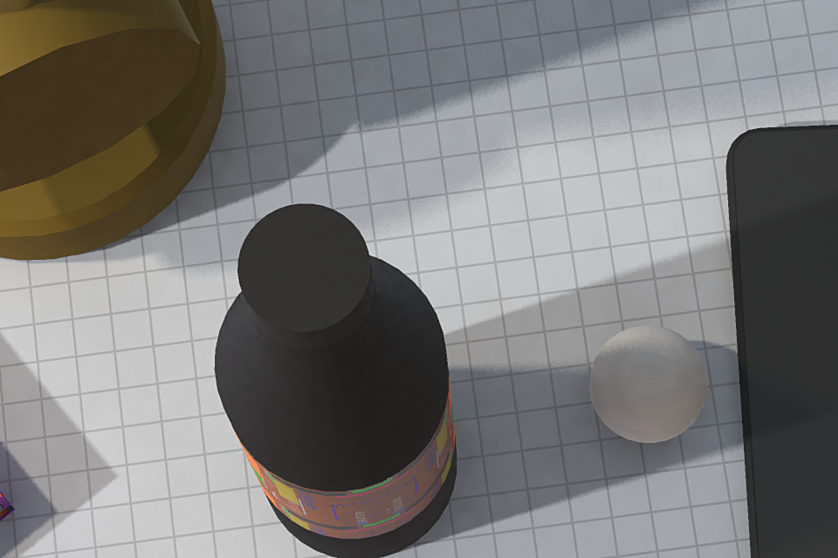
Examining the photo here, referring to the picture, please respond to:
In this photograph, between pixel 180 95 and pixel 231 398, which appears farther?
pixel 180 95

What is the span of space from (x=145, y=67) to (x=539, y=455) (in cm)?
17.6

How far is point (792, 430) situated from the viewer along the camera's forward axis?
2.732ft

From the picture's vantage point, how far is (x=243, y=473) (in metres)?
0.843

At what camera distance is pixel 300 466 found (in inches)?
27.57

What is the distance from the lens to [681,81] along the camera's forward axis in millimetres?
871

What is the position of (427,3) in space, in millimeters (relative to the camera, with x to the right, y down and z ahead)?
(3, -88, 880)

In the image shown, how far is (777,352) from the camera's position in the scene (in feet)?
2.753

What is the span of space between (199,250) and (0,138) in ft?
0.367

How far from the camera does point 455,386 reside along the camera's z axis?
33.39 inches

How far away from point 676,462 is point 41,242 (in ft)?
0.673

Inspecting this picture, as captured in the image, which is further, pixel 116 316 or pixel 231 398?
pixel 116 316

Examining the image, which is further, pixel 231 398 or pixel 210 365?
pixel 210 365

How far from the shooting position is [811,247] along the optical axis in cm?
84.7

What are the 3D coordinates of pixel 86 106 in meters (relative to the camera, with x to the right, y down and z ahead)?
(-0.093, -0.048, 0.774)

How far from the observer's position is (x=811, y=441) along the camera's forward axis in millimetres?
832

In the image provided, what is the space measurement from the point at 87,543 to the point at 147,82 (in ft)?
0.496

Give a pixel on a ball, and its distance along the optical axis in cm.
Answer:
[648,384], 81.0 cm
